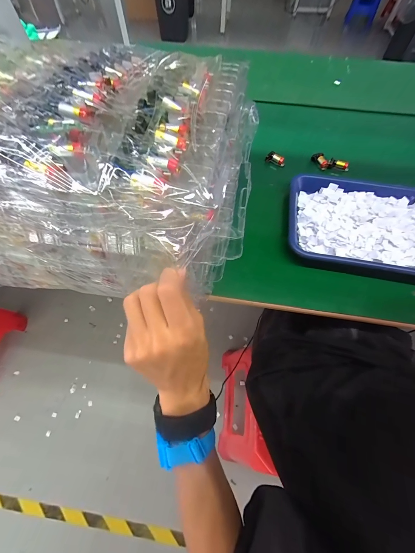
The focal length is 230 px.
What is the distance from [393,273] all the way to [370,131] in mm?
642

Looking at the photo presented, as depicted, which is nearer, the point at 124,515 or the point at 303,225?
the point at 303,225

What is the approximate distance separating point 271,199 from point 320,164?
6.56 inches

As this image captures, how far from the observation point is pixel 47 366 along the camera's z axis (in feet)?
3.418

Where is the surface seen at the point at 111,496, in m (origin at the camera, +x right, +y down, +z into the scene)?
(-0.356, 0.814, 0.851)

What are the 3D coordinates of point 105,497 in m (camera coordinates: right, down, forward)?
(-0.376, 0.814, 0.849)

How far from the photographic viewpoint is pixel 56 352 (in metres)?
1.089

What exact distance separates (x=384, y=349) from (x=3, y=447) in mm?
1339

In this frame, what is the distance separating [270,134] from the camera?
76.7cm

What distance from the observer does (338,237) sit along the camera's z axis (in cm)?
47.5

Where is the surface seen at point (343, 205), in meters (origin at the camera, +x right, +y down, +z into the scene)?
(0.314, -0.164, 0.532)

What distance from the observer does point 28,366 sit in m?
1.059

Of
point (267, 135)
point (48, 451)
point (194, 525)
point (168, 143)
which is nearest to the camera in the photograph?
point (168, 143)

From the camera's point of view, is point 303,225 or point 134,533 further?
point 134,533

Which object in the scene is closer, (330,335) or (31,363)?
(330,335)

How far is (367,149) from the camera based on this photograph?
31.01 inches

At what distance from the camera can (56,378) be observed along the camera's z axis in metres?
1.023

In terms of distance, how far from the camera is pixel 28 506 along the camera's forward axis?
2.729ft

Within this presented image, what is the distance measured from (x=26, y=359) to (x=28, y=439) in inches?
13.00

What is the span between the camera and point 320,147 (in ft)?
2.558

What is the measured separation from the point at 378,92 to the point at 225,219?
51.56 inches

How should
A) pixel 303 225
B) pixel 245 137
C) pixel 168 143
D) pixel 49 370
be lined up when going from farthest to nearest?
pixel 49 370 → pixel 303 225 → pixel 245 137 → pixel 168 143

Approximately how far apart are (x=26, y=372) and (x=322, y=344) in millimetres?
1247
